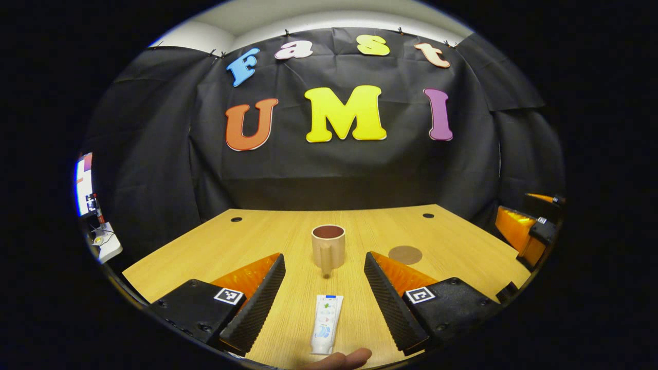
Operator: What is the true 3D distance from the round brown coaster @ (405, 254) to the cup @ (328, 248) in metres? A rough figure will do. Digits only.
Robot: 0.23
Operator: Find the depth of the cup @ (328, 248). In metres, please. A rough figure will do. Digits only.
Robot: 0.30
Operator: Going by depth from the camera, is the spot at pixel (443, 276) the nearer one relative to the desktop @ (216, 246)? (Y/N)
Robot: Y.
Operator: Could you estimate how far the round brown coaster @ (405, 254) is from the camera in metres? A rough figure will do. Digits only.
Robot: 0.37
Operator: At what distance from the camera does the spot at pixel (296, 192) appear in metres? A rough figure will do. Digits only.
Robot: 0.72
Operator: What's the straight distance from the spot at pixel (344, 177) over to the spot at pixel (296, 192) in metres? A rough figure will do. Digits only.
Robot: 0.22
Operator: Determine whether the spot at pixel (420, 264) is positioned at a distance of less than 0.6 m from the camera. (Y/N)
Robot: Y.
